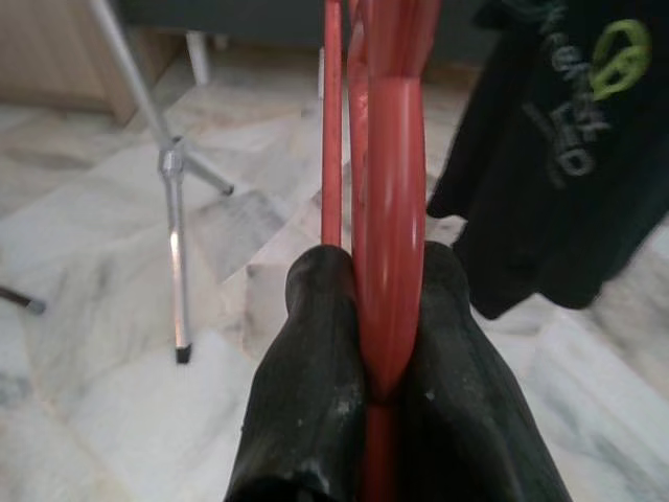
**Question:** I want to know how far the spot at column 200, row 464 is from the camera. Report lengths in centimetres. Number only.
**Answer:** 67.1

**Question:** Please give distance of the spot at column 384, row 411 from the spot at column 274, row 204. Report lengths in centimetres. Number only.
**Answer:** 94.6

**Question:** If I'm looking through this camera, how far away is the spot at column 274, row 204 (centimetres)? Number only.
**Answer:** 98.7

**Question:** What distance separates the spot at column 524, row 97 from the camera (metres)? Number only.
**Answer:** 0.518

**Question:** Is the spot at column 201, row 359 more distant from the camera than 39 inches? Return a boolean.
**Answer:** false

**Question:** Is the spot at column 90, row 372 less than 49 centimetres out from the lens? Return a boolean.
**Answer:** false

